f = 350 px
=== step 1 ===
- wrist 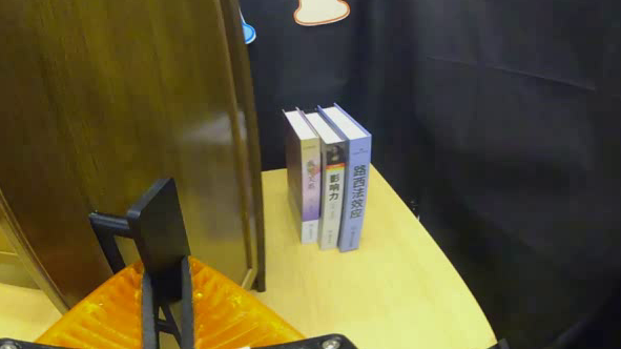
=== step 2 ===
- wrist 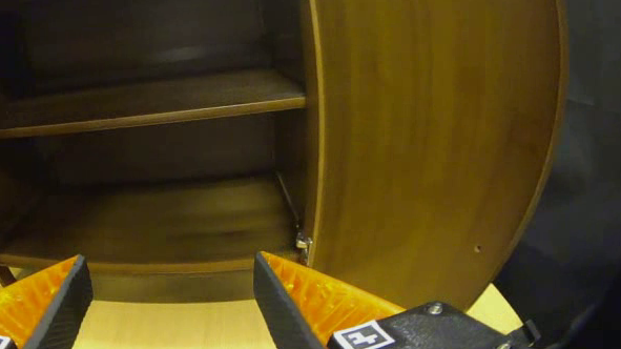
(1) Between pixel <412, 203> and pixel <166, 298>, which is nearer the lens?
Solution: Pixel <412, 203>
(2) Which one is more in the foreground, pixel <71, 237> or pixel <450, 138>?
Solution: Pixel <450, 138>
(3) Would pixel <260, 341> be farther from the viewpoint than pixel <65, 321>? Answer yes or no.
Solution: Yes
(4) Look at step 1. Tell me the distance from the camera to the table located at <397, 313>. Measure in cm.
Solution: About 45.3 cm
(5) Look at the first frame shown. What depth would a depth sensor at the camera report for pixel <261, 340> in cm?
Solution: About 9.1 cm
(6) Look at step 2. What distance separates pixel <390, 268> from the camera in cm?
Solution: About 28.9 cm
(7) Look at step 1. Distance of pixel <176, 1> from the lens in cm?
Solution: About 19.2 cm
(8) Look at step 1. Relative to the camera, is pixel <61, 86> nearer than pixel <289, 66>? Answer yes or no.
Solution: Yes
